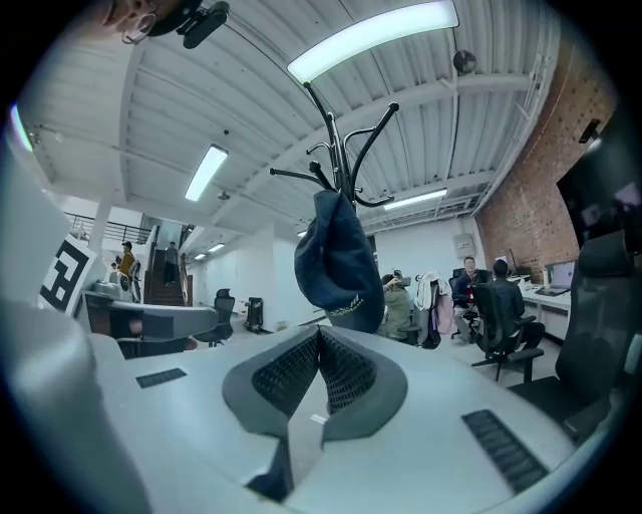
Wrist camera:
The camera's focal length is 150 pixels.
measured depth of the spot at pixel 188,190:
1.55 m
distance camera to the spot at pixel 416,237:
3.67 m
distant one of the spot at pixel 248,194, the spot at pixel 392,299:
The spot at pixel 248,194
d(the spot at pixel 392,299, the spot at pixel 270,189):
2.52 m
